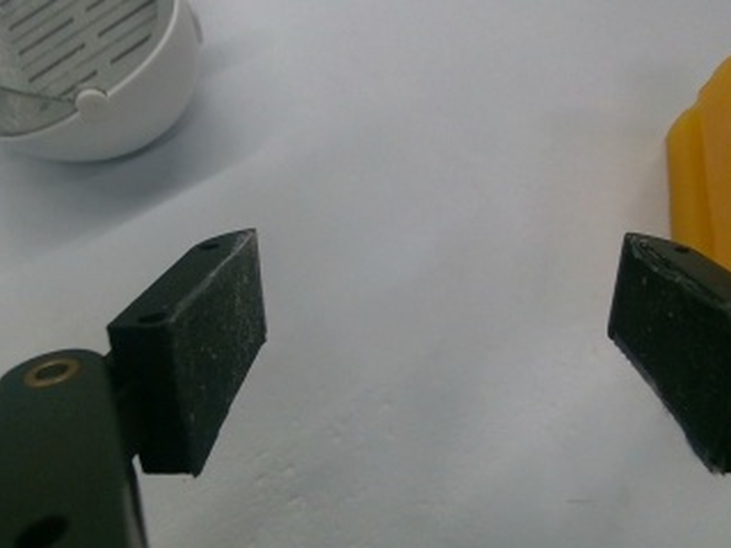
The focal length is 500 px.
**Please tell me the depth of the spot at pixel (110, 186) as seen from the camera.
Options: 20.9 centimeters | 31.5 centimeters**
20.9 centimeters

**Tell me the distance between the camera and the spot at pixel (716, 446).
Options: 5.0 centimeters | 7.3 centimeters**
7.3 centimeters

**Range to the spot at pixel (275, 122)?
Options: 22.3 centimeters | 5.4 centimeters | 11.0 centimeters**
22.3 centimeters

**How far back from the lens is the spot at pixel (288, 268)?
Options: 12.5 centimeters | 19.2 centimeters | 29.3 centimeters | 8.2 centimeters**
19.2 centimeters

